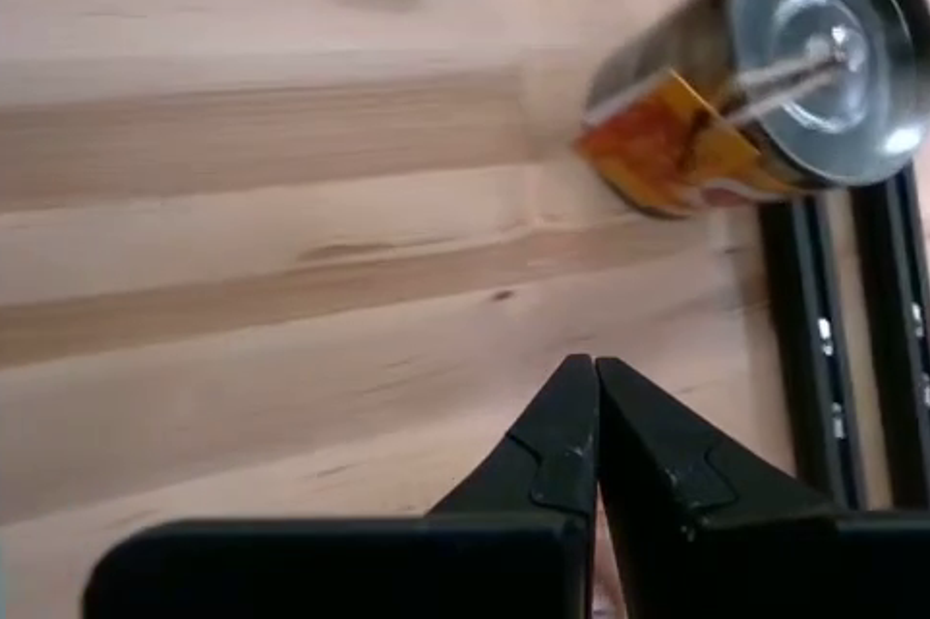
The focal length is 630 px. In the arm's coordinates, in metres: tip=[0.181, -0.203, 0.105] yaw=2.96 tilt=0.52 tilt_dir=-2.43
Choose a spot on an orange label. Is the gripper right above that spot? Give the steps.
Orange label: at (660, 144)
Going straight down, the gripper lands at: (458, 335)
Offset right in the picture ≈ 0.060 m
Offset up in the picture ≈ 0.065 m
Picture right, in the arm's axes = (cos(yaw), sin(yaw)) = (cos(2.96), sin(2.96)) = (-0.984, 0.181)
Picture up, in the arm's axes = (-sin(yaw), cos(yaw)) = (-0.181, -0.984)
Move = offset right × picture right + offset up × picture up = 0.060 × (-0.984, 0.181) + 0.065 × (-0.181, -0.984) = (-0.071, -0.053) m
Target = tip + move = (0.181, -0.203) + (-0.071, -0.053) = (0.110, -0.256) m
Distance to move = √((-0.071)² + (-0.053)²) = 0.089 m
Lined up (within 0.02 m)? 0.089 ≥ 0.02, so no
